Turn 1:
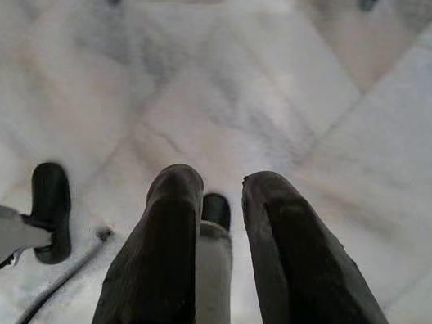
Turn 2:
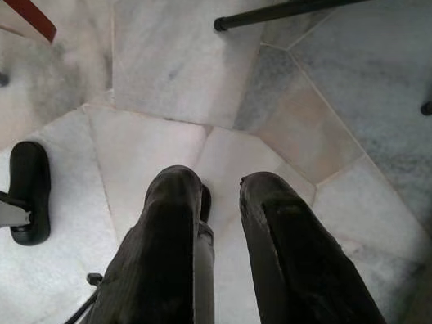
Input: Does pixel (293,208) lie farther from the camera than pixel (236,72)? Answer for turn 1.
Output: Nope
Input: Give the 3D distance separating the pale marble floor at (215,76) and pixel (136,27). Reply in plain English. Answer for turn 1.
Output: Approximately 0.175m.
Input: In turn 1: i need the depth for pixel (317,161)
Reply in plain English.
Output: That's 0.628m.
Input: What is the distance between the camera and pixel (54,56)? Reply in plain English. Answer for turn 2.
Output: It's roughly 0.617m from the lens.
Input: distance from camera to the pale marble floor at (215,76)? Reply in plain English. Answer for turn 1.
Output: About 0.620m from the camera.
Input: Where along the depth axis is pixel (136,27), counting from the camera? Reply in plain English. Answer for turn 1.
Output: The camera is 0.617m from pixel (136,27).
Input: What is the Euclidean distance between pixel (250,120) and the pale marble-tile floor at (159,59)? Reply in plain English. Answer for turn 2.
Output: roughly 0.210m
